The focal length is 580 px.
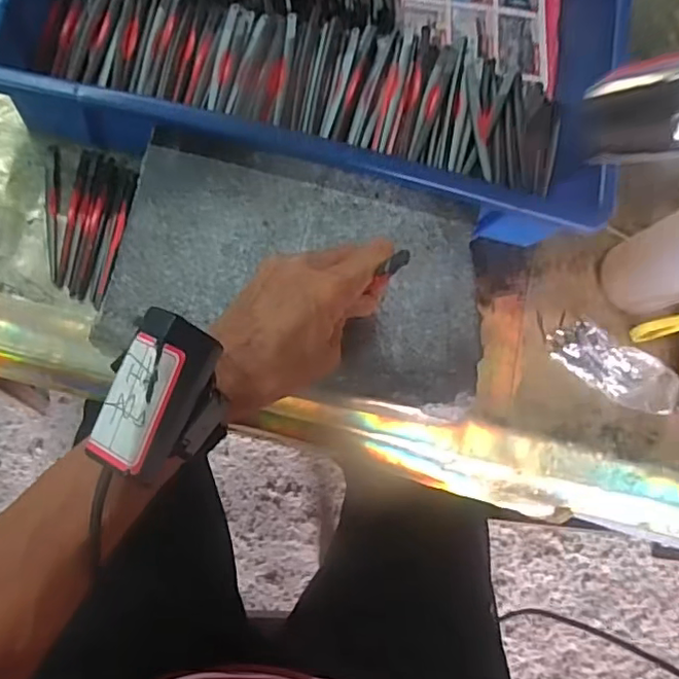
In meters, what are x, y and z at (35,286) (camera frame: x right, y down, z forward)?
(-0.215, -0.037, 0.384)

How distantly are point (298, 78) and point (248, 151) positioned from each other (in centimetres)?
8.3

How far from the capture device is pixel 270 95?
0.440 metres

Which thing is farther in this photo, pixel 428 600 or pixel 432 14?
pixel 432 14

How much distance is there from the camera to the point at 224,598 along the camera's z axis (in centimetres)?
46.5

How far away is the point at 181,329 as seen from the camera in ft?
0.763

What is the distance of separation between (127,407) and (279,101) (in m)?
0.294

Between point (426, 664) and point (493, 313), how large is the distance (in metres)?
0.275

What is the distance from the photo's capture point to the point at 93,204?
40.5 centimetres

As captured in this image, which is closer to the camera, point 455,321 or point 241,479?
point 455,321

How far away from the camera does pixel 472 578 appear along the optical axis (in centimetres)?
48.6

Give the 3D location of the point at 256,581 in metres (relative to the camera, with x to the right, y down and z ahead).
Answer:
(-0.136, 0.389, 0.883)

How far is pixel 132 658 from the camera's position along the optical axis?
16.08 inches

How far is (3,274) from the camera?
37.8 centimetres

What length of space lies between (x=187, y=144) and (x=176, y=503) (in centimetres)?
27.9

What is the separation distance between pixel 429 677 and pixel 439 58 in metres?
0.461

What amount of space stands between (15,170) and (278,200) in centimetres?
19.4

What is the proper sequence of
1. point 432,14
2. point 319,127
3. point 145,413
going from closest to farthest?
point 145,413
point 319,127
point 432,14

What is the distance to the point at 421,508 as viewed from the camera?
489 millimetres

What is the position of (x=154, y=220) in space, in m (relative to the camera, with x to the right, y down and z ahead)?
(-0.120, -0.074, 0.364)

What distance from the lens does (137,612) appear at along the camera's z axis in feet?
1.386

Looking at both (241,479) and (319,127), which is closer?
(319,127)

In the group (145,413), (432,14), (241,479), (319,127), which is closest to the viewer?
(145,413)
